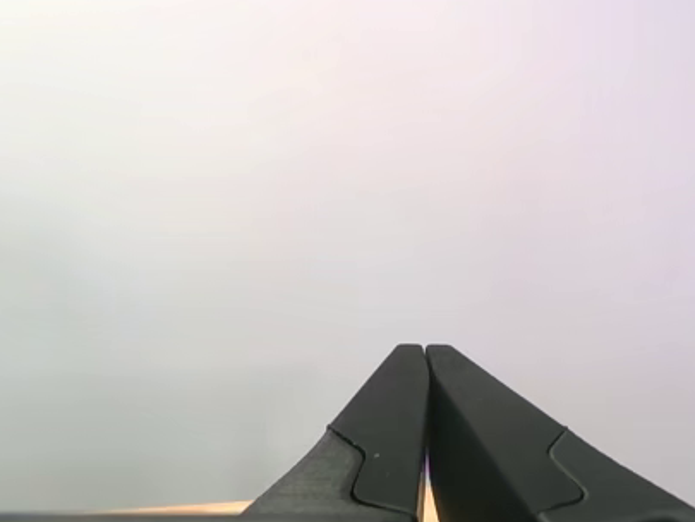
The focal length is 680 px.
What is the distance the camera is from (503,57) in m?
0.973

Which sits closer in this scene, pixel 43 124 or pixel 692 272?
pixel 43 124

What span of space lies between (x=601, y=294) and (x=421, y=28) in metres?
0.500

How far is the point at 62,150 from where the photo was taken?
94.2cm

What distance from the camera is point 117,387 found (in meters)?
1.021

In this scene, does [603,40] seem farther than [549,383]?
No

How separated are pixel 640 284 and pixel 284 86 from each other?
2.093 feet

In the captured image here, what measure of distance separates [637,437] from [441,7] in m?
0.770

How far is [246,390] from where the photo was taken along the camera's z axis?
104.9 cm

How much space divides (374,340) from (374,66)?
1.348ft

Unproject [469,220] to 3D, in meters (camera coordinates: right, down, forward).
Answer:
(0.185, -0.061, 1.021)

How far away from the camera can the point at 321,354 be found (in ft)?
3.443

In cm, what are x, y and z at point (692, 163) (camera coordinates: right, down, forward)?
(53.8, -15.1, 103.2)

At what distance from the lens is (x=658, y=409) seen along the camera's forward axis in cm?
112.4

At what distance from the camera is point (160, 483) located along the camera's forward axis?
1.059m

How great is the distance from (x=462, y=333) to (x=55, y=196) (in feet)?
2.066

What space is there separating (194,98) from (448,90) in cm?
36.1

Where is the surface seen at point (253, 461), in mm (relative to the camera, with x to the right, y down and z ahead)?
(-148, 315, 1074)

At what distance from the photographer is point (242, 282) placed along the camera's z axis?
1.012 metres

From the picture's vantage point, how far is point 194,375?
1033mm

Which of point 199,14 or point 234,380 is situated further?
point 234,380
